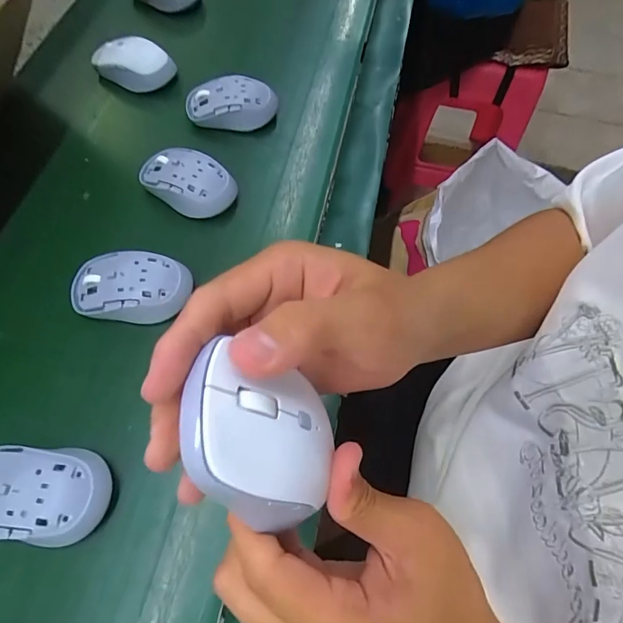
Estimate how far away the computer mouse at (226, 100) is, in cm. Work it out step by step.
Opposite edges: (186, 98), (277, 109)
True size ≈ 10.3 cm
Size in the image = sqrt((277 - 186)^2 + (109 - 98)^2) = 92 px
Focal length ≈ 420 px
Depth = focal length * true size / size in the image = 420 * 10.3 / 92 = 47.0 cm
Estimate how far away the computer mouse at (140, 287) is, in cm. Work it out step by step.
Opposite edges: (73, 279), (191, 294)
True size ≈ 10.2 cm
Size in the image = sqrt((191 - 73)^2 + (294 - 279)^2) = 119 px
Depth = focal length * true size / size in the image = 420 * 10.2 / 119 = 36.0 cm
